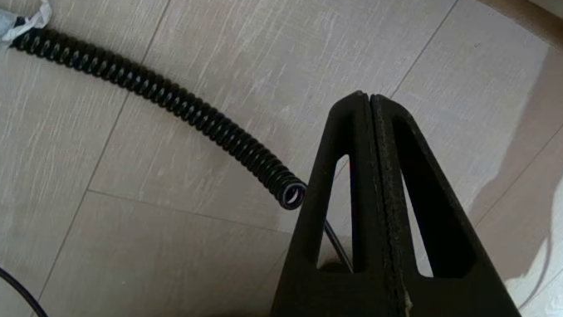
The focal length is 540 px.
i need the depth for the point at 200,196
48.2 cm.
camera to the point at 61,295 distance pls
51.4 cm.
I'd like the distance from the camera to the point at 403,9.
40.6 cm.
